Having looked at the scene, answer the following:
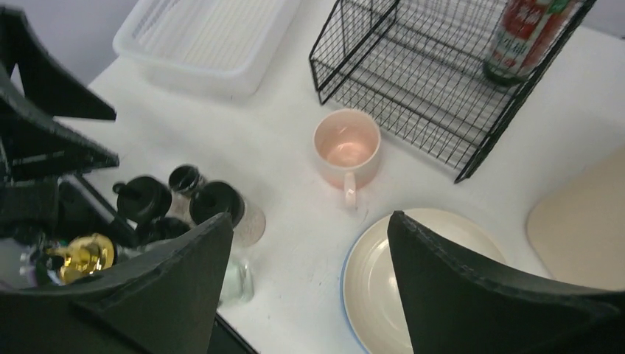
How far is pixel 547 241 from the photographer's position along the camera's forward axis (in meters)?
0.37

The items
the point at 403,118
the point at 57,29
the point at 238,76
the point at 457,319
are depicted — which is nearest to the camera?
the point at 457,319

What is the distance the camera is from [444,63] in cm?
53.1

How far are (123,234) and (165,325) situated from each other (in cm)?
50.6

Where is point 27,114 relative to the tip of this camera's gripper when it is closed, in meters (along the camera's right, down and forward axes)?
(-0.219, -0.068, 0.093)

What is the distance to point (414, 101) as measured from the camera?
51.3 centimetres

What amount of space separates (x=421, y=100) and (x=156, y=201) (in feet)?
1.37

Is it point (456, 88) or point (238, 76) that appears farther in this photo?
point (456, 88)

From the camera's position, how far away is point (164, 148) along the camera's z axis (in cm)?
55.7

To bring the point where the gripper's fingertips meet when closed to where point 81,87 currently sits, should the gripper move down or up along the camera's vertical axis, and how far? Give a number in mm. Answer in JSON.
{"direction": "up", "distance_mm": 117}

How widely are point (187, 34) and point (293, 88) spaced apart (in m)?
0.28

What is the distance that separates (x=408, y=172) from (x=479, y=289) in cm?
41.8

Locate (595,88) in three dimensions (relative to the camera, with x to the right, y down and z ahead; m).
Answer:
(0.428, -0.139, 0.477)

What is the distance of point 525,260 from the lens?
0.40 metres

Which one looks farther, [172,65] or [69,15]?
[69,15]

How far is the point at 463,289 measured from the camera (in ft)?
0.25

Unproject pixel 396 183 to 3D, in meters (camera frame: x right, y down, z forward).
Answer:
(0.123, 0.005, 0.467)

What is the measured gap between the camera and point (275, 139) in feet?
1.73

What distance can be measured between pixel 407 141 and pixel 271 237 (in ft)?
0.83

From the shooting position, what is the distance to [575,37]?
0.52 metres

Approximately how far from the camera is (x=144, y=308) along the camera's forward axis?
0.235 feet

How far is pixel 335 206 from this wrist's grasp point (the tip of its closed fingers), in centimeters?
32.2

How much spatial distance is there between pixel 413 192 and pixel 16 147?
43.7 cm

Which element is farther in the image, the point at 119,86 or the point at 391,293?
the point at 119,86

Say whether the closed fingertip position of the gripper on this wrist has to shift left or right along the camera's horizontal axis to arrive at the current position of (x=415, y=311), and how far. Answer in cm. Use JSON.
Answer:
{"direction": "right", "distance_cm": 3.7}

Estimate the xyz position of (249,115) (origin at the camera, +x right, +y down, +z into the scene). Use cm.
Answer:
(-11.1, -11.2, 55.5)

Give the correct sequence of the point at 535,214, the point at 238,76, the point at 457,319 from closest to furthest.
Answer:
1. the point at 457,319
2. the point at 535,214
3. the point at 238,76
